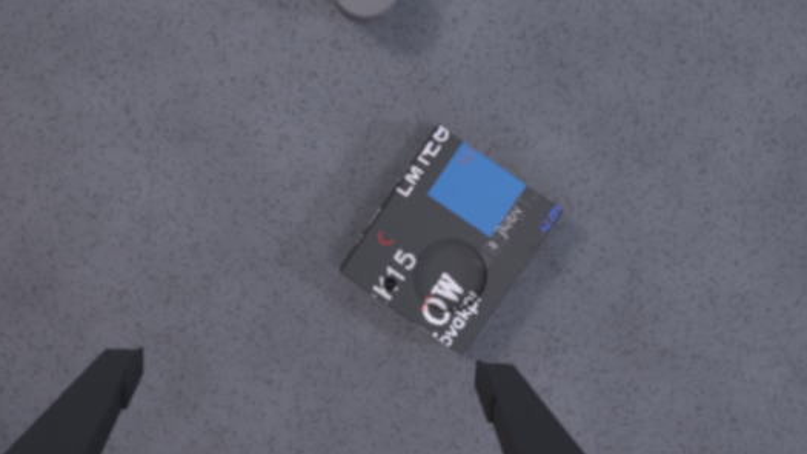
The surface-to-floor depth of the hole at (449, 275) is 0.7 cm.
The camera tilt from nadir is 7 deg.
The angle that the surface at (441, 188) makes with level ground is 0 deg.
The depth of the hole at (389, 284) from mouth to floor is 1.2 cm.
